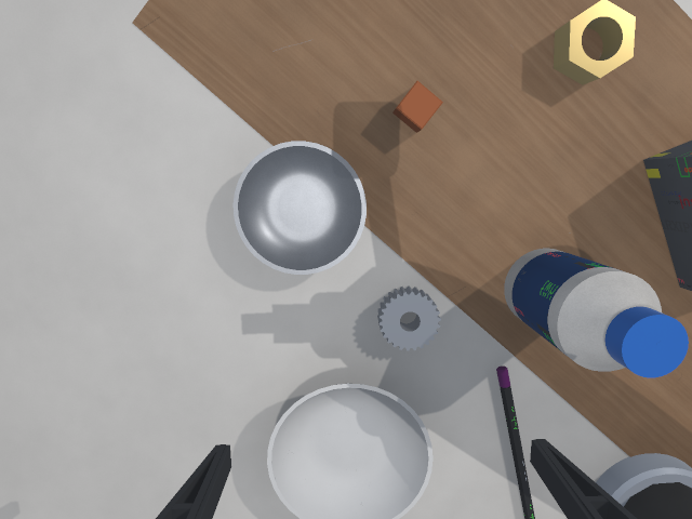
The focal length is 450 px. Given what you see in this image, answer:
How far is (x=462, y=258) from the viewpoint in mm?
308

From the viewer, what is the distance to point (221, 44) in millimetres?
283

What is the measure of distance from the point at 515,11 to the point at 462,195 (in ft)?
0.39

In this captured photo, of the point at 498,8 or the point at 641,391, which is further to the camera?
the point at 641,391

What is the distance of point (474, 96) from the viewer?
290mm

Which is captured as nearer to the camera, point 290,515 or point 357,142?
point 357,142

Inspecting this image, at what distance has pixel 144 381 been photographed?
0.32 meters

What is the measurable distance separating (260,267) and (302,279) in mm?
30

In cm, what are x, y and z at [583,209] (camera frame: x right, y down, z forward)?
(16.1, -3.4, 30.3)

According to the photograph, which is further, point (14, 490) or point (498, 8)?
point (14, 490)

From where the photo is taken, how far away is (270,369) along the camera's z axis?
322 mm

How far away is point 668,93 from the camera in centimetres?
29.0

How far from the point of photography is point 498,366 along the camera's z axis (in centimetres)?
32.3

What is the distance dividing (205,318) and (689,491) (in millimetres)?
357

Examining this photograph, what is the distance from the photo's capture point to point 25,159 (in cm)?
29.5

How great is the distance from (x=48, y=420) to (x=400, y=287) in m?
0.28

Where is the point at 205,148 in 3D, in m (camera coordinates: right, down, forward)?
(-0.093, -0.073, 0.295)
